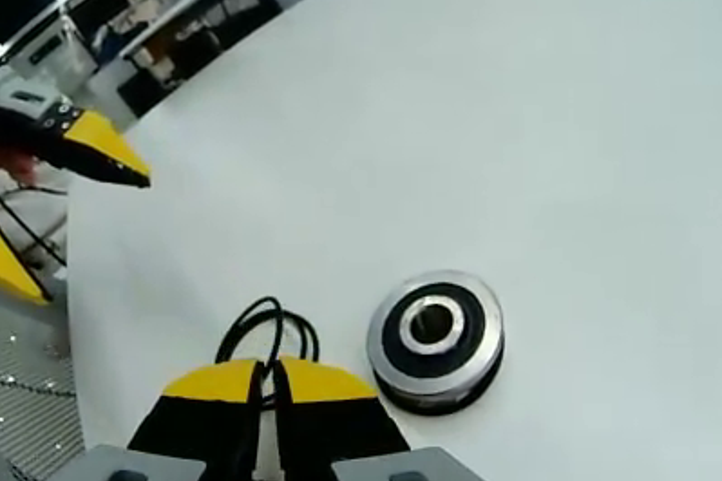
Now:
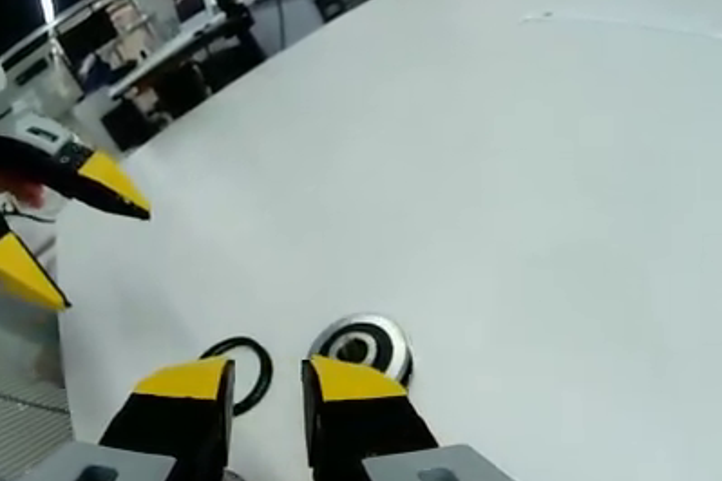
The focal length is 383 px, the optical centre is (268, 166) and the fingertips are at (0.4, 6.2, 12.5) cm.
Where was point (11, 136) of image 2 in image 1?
out of view
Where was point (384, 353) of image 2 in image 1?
[474, 320]
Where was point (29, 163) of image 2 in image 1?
[16, 132]
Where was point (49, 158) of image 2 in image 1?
[34, 123]
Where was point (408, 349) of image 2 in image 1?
[500, 314]
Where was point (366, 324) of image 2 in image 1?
[446, 285]
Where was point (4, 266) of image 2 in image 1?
out of view
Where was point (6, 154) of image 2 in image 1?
out of view
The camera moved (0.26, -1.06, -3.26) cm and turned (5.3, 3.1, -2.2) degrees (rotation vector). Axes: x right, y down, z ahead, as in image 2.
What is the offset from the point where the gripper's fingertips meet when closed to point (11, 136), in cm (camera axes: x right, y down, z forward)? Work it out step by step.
Same point in image 1: out of view, so can't triangulate
Depth ~ 20.2 cm
Right of the camera ~ -16.2 cm
Down from the camera ~ -1.9 cm
Offset = (right, down, depth) - fingertips = (-16.2, -1.9, 20.2) - (0.4, 6.2, 12.5) = (-16.6, -8.1, 7.7) cm
If I closed now, would that point be between the fingertips? no
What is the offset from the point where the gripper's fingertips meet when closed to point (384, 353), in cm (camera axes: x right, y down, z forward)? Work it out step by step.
Same point in image 1: (474, 320)
Lens distortion: too large to triangulate
Depth ~ 13.1 cm
Right of the camera ~ 4.5 cm
Down from the camera ~ 7.2 cm
Offset = (right, down, depth) - fingertips = (4.5, 7.2, 13.1) - (0.4, 6.2, 12.5) = (4.1, 1.0, 0.6) cm
If I closed now, would that point be between the fingertips? maybe
